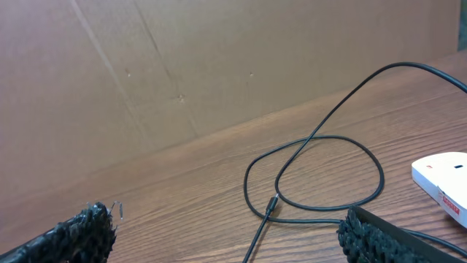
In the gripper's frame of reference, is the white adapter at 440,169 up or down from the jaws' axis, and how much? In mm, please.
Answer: down 80 mm
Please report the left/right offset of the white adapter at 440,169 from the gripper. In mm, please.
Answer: right 238 mm
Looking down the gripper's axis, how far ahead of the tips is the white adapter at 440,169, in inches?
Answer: 6.1 in
